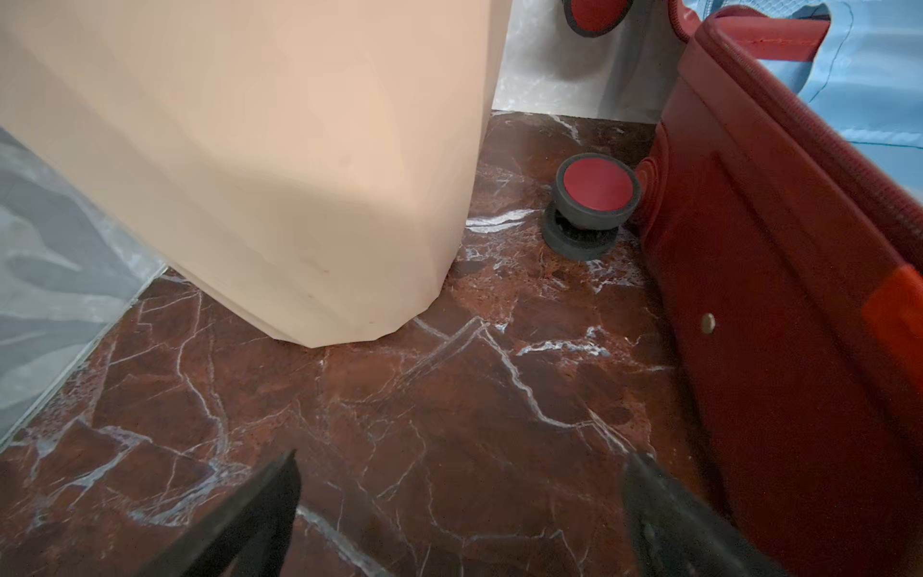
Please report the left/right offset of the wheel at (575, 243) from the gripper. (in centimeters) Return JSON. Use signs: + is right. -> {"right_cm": 8.3}
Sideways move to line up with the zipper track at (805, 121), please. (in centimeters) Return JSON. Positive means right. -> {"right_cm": 11.4}
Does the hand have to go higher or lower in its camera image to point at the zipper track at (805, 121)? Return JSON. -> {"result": "up"}
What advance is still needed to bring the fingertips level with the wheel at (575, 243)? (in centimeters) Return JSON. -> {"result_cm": 15.7}
